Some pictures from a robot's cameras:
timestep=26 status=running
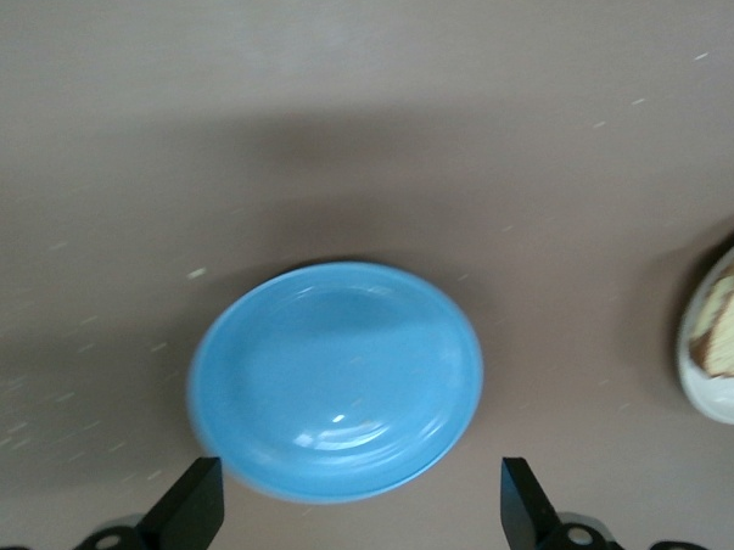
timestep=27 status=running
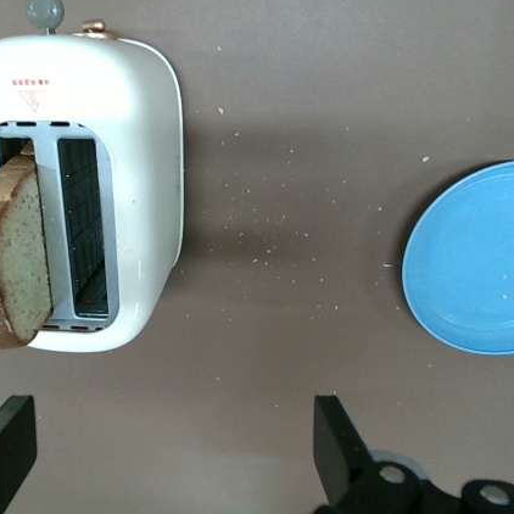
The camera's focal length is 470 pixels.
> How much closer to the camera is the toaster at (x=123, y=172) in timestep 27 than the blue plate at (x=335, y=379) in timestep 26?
0.049 m
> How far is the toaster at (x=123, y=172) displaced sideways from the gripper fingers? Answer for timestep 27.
left 0.042 m
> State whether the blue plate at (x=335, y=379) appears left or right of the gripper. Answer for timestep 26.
left
